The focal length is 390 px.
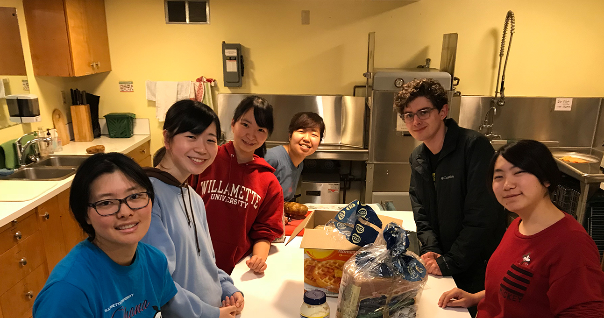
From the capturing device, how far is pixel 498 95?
3.68 metres

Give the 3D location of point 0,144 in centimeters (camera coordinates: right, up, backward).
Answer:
(-214, 11, -285)

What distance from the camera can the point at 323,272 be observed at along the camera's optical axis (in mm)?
1274

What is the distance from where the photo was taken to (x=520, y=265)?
3.88ft

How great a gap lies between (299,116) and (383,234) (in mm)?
1205

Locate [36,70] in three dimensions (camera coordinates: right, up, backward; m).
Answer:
(-2.14, 0.72, -3.23)

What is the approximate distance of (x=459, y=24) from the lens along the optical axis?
11.7 ft

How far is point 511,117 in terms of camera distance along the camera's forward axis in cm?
370

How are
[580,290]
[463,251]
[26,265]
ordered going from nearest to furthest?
[580,290] → [463,251] → [26,265]

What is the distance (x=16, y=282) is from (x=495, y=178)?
246 centimetres

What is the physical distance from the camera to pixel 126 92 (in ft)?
12.7

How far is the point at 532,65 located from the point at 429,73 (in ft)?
3.98

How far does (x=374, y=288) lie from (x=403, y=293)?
89 millimetres

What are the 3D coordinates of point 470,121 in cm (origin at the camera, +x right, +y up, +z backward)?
(161, 36, -372)

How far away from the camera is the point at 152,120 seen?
3.94 meters

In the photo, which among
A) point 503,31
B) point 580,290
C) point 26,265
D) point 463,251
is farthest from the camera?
point 503,31

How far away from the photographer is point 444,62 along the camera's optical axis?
11.6 feet

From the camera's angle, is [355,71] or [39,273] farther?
[355,71]

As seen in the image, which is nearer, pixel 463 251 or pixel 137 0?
pixel 463 251

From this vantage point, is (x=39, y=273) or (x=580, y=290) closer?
(x=580, y=290)

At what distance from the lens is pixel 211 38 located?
3.74 metres

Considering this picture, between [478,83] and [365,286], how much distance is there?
318 centimetres

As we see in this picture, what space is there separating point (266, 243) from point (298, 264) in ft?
0.53
